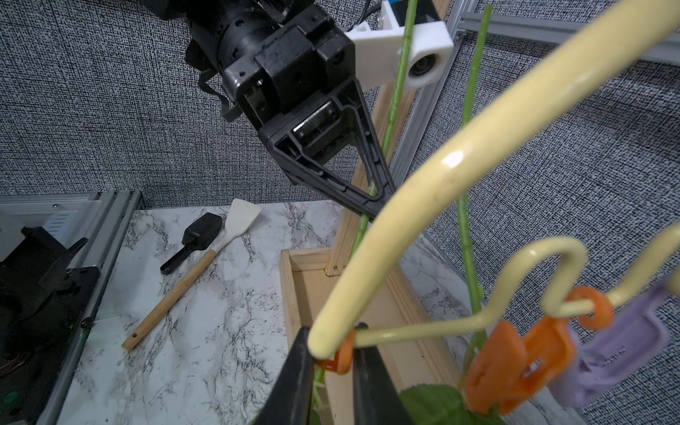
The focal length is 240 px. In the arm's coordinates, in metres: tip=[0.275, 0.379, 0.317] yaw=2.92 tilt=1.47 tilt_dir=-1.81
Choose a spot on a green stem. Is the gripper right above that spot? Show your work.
Green stem: at (409, 22)
Spot straight below the gripper: below the picture
Offset right in the picture ≈ 0.023 m
Offset up in the picture ≈ 0.125 m
Picture right, in the arm's axes = (cos(yaw), sin(yaw)) = (cos(2.92), sin(2.92)) = (-0.976, 0.220)
Picture up, in the arm's axes = (-sin(yaw), cos(yaw)) = (-0.220, -0.976)
Move = offset right × picture right + offset up × picture up = 0.023 × (-0.976, 0.220) + 0.125 × (-0.220, -0.976) = (-0.050, -0.117) m
Target = tip + move = (0.275, 0.379) + (-0.050, -0.117) = (0.225, 0.262) m
Distance to move = √((-0.050)² + (-0.117)²) = 0.127 m
Lined up (within 0.02 m)? 0.127 ≥ 0.02, so no
